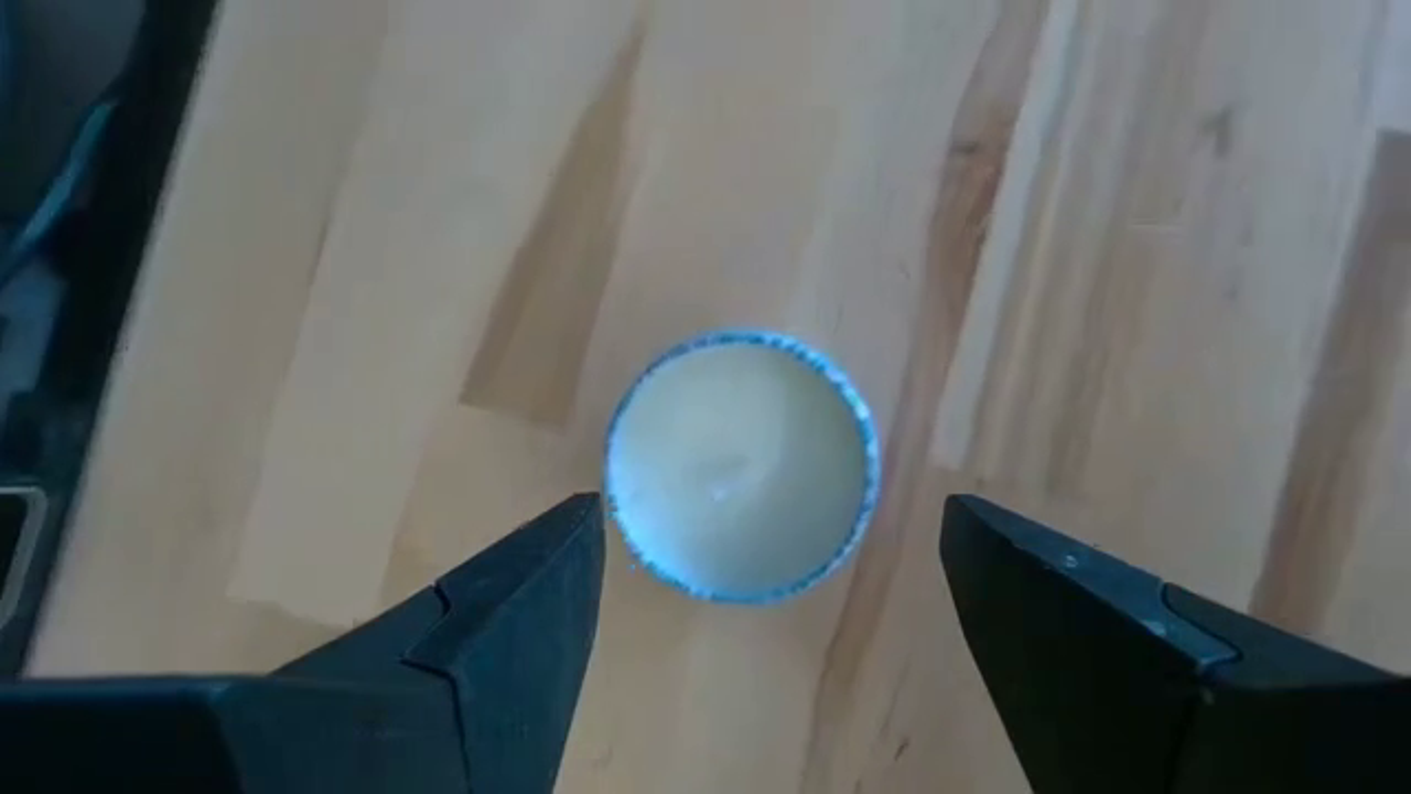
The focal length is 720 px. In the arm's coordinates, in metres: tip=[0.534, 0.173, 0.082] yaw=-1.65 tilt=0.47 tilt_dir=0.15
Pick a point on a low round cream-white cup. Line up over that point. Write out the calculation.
Low round cream-white cup: pixel (741, 468)
Where the gripper would land: (794, 504)
Error right in the picture ≈ -0.012 m
Error up in the picture ≈ 0.007 m
Picture right, in the arm's axes = (cos(yaw), sin(yaw)) = (cos(-1.65), sin(-1.65)) = (-0.079, -0.997)
Picture up, in the arm's axes = (-sin(yaw), cos(yaw)) = (0.997, -0.079)
Move = error right × picture right + error up × picture up = -0.012 × (-0.079, -0.997) + 0.007 × (0.997, -0.079) = (0.008, 0.011) m
Target = tip + move = (0.534, 0.173) + (0.008, 0.011) = (0.542, 0.184) m
Distance to move = √(0.008² + 0.011²) = 0.014 m
Already lined up (within 0.02 m)? 0.014 < 0.02, so yes
